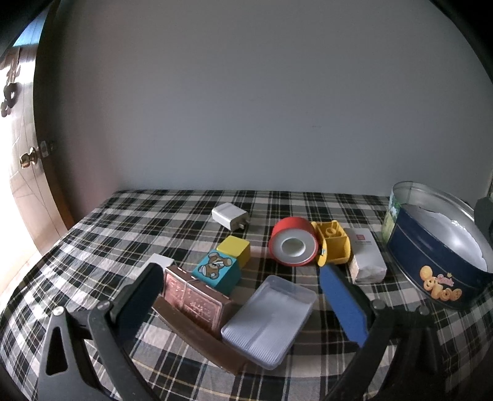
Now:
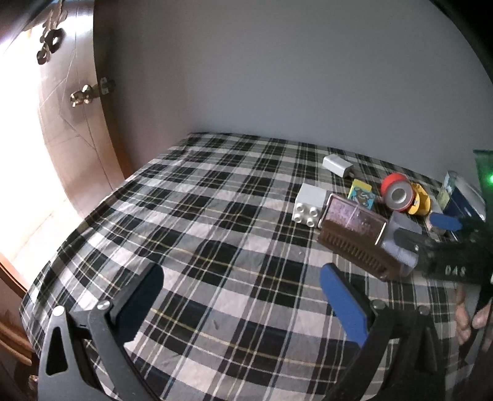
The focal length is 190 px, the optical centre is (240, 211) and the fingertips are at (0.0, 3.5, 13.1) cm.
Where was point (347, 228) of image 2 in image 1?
[179, 308]
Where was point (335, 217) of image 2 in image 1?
[167, 295]
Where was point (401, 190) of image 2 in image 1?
[294, 240]
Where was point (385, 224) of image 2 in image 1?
[220, 307]
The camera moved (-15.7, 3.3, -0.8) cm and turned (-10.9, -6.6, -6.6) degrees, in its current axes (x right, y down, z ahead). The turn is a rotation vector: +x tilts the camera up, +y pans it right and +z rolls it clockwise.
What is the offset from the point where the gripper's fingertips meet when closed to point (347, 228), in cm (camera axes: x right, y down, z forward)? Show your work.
Match in image 1: (179, 308)
Lens distortion: too large to triangulate
Depth: about 18.2 cm
Right of the camera: about 11.5 cm
Down from the camera: about 1.9 cm
Offset = (right, down, depth) - fingertips = (11.5, 1.9, 18.2) - (0.0, 3.5, 13.1) = (11.5, -1.6, 5.1) cm
Would closing now pinch that exact spot? no
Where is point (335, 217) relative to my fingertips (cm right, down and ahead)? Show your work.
Match in image 1: (167, 295)
Lens distortion: too large to triangulate
Depth: about 18.9 cm
Right of the camera: about 10.3 cm
Down from the camera: about 0.7 cm
Offset = (right, down, depth) - fingertips = (10.3, 0.7, 18.9) - (0.0, 3.5, 13.1) = (10.3, -2.8, 5.8) cm
Would closing now pinch that exact spot? no
